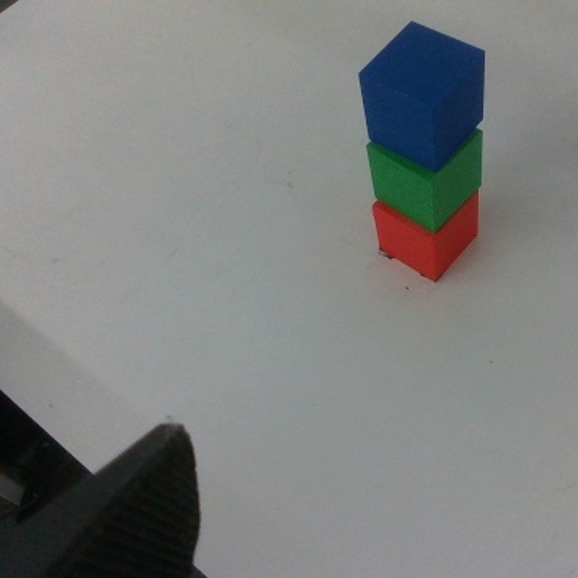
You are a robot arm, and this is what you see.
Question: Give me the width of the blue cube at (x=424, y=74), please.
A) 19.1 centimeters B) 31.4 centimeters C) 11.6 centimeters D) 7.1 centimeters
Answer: D)

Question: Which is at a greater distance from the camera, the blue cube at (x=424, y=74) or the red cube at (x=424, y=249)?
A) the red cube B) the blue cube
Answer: A)

